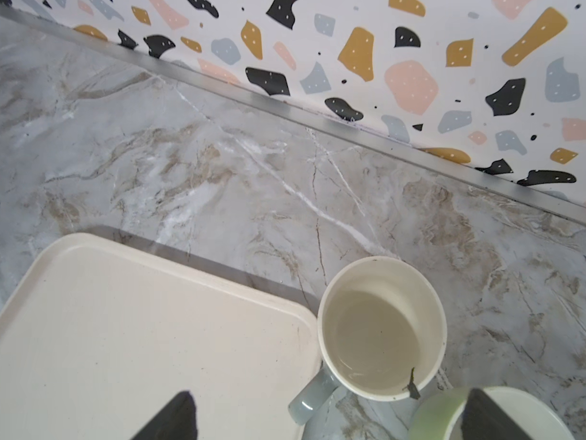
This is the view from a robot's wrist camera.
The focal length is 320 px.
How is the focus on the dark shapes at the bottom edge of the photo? They are blurry.
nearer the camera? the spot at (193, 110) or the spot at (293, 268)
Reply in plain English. Of the two, the spot at (193, 110) and the spot at (293, 268), the one nearest the camera is the spot at (293, 268).
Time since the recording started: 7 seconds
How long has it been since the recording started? 7 seconds
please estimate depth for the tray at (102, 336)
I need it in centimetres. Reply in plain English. The tray at (102, 336) is at a depth of 29.8 cm.
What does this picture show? A cream mug, a flat cream tray and part of a pale green container sit on a grey marbled surface beside a colourful speckled panel.
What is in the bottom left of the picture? It is a flat, cream-coloured tray with rounded corners.
